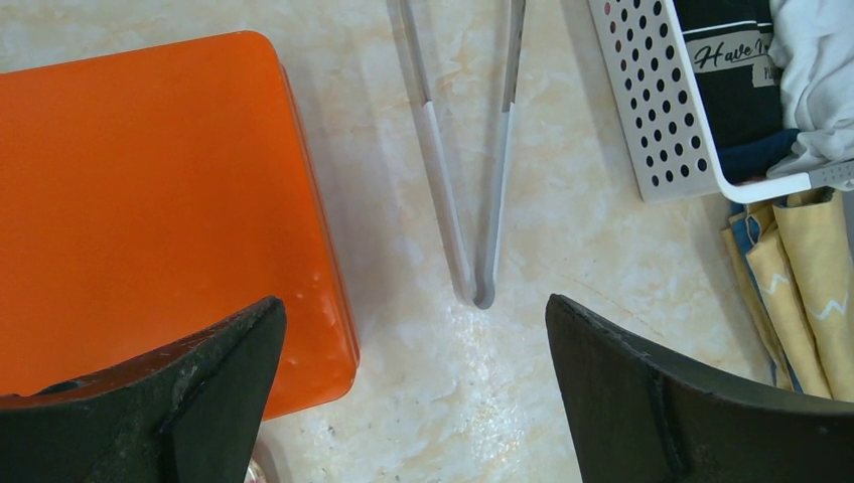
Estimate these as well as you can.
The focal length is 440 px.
The white basket seen at (x=645, y=111), left or right of the fingertips, and how much?
=> right 16.0 cm
From the fingertips, how far forward (along the gripper axis) is the white basket seen at (x=645, y=111)?
=> 19.1 cm
